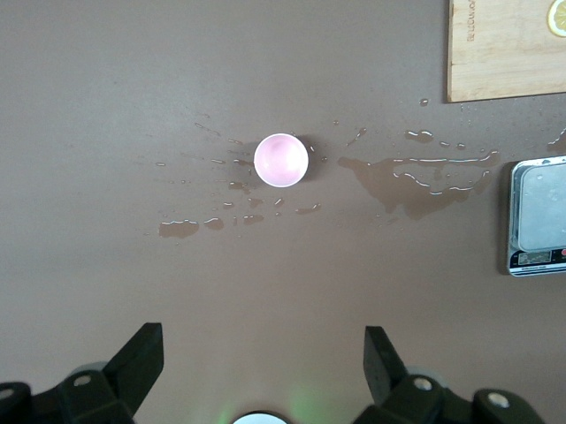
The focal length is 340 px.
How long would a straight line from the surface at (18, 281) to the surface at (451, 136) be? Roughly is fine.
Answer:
That's roughly 818 mm.
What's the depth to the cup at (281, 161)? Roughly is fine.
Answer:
The depth is 556 mm.
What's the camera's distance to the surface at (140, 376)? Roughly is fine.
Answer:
Roughly 128 mm.
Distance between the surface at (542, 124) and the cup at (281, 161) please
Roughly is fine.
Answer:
I get 425 mm.
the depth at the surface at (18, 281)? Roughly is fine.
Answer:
The depth is 638 mm.
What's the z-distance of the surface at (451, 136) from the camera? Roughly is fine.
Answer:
Roughly 556 mm.
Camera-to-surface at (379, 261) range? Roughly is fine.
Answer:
616 mm from the camera.
